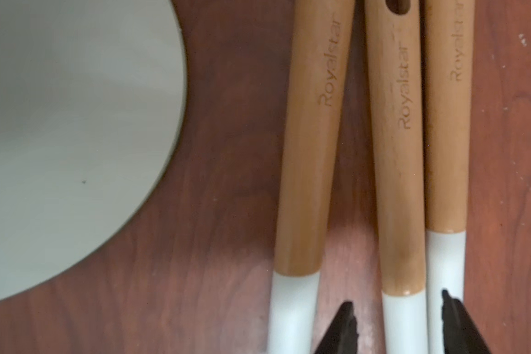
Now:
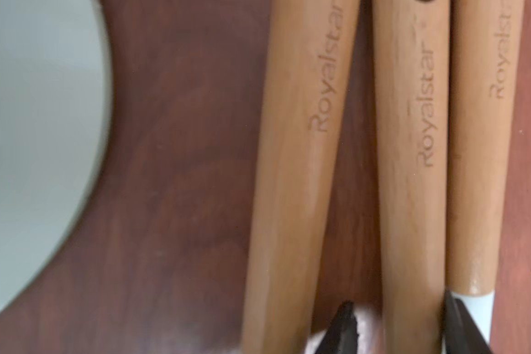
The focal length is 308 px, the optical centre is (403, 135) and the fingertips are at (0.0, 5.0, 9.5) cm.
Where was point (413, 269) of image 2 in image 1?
[399, 203]
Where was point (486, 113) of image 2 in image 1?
[449, 92]
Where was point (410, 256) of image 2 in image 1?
[396, 193]
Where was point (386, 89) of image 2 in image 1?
[369, 75]
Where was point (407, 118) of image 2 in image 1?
[390, 95]
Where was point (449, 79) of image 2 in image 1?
[421, 68]
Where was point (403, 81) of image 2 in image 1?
[386, 69]
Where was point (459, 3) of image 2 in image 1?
[426, 14]
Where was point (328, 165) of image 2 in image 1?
[334, 130]
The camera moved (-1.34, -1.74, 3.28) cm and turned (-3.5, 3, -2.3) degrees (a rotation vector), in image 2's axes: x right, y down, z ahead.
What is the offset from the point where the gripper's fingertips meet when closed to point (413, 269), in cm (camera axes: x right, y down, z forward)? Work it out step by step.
Same point in image 1: (399, 203)
Lens distortion: small
Without the rotation = (399, 203) rotated by (3.5, -3, 2.3) degrees = (381, 183)
Shift in y = 183 − 269 = -86 px
Pixels from centre = 183 − 135 = 48 px
Depth = (focal length × move down − pixels from centre × move ahead) ÷ shift = (308 × (-1.74) − 48 × 3.28) ÷ (-86) = (-535.92 − 157.44) ÷ (-86) = -693.36 ÷ (-86) = 8.1 cm
Right of the camera ≈ 0.3 cm
Down from the camera ≈ 3.3 cm
From the fingertips = (right, down, depth) − fingertips = (0.3, 3.3, 8.1) − (0.0, 5.0, 9.5) = (0.3, -1.7, -1.4) cm
Between the fingers? no
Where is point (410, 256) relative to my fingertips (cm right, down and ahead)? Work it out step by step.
Same point in image 1: (396, 193)
Lens distortion: small
Without the rotation = (396, 193) rotated by (3.5, -3, 2.3) degrees = (378, 173)
Shift in y = 173 − 256 = -83 px
Pixels from centre = 173 − 135 = 38 px
Depth = (focal length × move down − pixels from centre × move ahead) ÷ shift = (308 × (-1.74) − 38 × 3.28) ÷ (-83) = (-535.92 − 124.64) ÷ (-83) = -660.56 ÷ (-83) = 8.0 cm
Right of the camera ≈ 0.2 cm
Down from the camera ≈ 2.9 cm
From the fingertips = (right, down, depth) − fingertips = (0.2, 2.9, 8.0) − (0.0, 5.0, 9.5) = (0.2, -2.1, -1.5) cm
Between the fingers? no
